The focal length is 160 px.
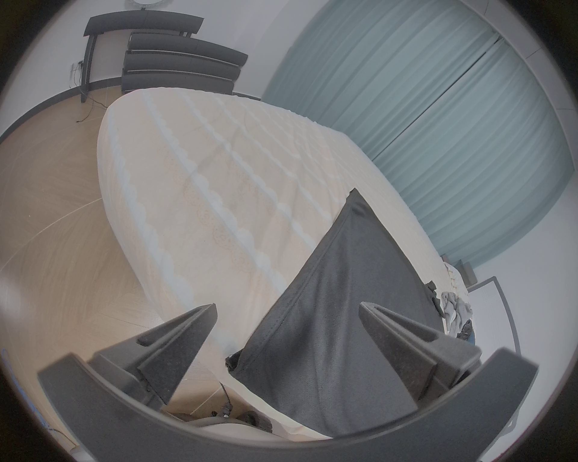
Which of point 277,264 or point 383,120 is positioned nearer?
point 277,264

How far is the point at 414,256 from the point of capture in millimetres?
477

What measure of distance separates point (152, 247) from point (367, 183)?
650mm

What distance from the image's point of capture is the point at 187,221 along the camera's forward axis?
5.20 inches

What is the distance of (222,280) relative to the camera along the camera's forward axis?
125 mm

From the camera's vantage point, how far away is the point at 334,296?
0.171 meters

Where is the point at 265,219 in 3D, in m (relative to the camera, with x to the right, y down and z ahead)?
(-0.028, -0.013, 0.184)

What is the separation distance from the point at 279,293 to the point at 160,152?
0.219 m

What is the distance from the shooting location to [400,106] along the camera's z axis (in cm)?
97.1

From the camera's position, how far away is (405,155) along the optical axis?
45.32 inches

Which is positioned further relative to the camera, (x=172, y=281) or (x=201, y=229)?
(x=201, y=229)

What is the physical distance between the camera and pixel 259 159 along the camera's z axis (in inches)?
9.56

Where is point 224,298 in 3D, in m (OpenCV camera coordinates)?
(-0.054, 0.057, 0.119)

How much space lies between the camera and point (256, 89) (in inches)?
61.14

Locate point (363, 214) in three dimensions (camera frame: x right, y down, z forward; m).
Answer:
(0.172, -0.037, 0.336)

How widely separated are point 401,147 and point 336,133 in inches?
31.07

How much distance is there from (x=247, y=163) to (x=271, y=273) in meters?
0.165

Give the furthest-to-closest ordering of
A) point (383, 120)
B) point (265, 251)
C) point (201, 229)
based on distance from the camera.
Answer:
1. point (383, 120)
2. point (265, 251)
3. point (201, 229)

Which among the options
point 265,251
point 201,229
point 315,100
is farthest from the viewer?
point 315,100

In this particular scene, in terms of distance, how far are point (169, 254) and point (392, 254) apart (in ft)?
1.383

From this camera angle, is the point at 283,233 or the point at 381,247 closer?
the point at 283,233

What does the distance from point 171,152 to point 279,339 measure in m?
0.242

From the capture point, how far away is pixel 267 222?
18.4 cm
